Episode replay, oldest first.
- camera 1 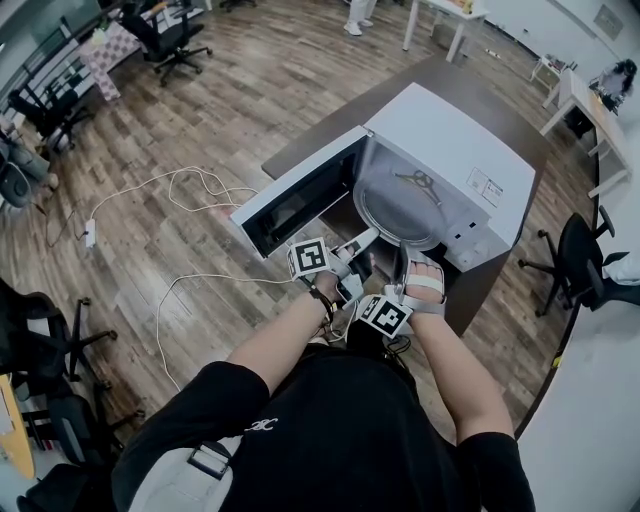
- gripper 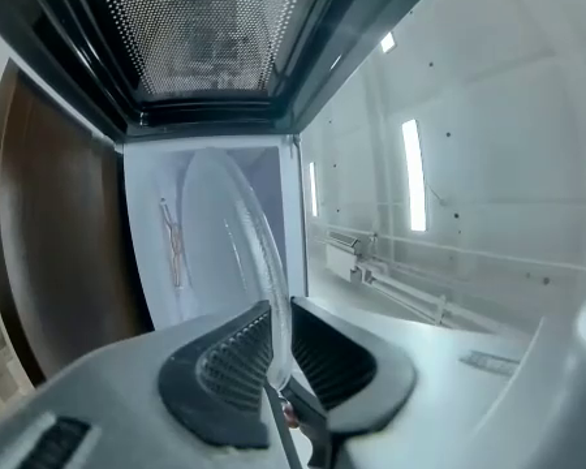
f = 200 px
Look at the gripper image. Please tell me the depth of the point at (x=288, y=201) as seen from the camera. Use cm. Roughly 28cm
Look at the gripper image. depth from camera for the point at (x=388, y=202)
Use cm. Roughly 324cm
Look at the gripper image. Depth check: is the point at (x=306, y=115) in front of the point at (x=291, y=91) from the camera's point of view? No
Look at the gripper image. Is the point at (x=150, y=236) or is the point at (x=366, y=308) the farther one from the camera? The point at (x=366, y=308)
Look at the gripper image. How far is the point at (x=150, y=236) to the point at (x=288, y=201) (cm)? Roughly 20cm
